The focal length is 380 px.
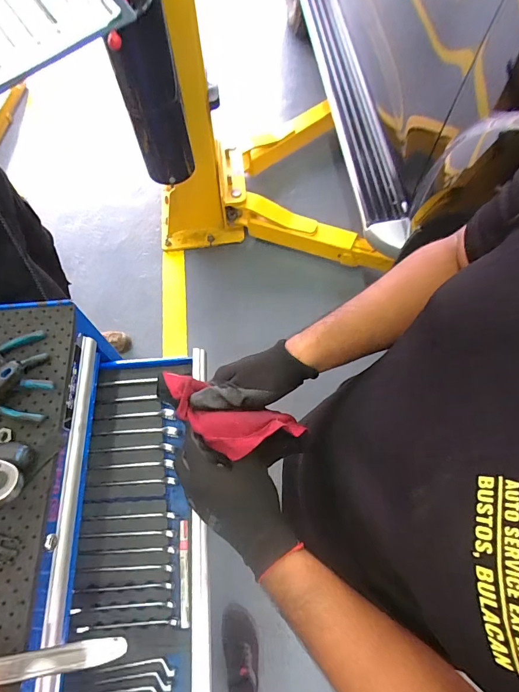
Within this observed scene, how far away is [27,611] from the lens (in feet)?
1.324

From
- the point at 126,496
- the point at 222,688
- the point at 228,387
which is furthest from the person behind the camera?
the point at 222,688

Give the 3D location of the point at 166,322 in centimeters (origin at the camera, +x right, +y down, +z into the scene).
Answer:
(-42.8, -10.1, 167.2)

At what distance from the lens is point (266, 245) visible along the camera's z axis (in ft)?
5.763

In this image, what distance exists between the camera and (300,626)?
0.327m

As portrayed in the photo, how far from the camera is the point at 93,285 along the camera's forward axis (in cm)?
165.0

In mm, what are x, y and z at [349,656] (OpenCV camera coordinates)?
(70, 250, 296)

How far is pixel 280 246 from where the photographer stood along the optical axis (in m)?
1.777

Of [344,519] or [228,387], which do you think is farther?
[228,387]

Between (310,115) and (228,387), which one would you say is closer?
(228,387)

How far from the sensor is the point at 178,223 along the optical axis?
1767 mm

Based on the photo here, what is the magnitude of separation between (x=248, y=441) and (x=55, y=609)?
340 millimetres

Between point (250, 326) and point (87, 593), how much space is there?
136.0cm

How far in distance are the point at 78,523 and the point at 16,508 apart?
0.527 feet

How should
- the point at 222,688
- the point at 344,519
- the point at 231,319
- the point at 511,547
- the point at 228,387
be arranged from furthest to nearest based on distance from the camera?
the point at 231,319 > the point at 222,688 > the point at 228,387 > the point at 344,519 > the point at 511,547

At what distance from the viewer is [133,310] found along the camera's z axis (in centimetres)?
166.5

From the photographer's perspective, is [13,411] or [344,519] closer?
[344,519]

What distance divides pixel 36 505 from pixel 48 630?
0.146 metres

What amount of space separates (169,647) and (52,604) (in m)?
0.180

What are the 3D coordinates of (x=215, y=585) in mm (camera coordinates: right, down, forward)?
(-150, 780, 1183)

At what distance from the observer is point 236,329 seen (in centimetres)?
178.7

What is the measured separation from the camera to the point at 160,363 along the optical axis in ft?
2.241

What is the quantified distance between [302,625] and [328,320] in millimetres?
296
